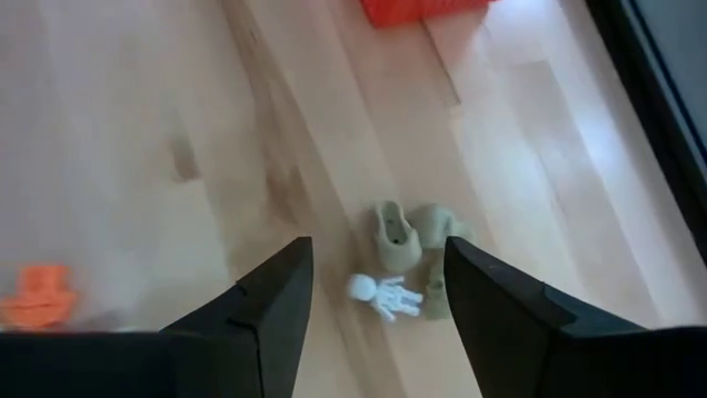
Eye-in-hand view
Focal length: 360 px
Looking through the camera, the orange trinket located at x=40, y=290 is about 135 mm away.
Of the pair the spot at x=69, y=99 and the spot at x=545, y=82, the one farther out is the spot at x=545, y=82.
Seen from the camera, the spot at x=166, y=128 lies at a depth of 166 mm.
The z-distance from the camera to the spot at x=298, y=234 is 171 mm.
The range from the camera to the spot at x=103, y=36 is 168 mm.
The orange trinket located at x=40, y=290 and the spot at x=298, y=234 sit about 100 mm from each other.
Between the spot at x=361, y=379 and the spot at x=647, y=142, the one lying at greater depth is the spot at x=647, y=142.
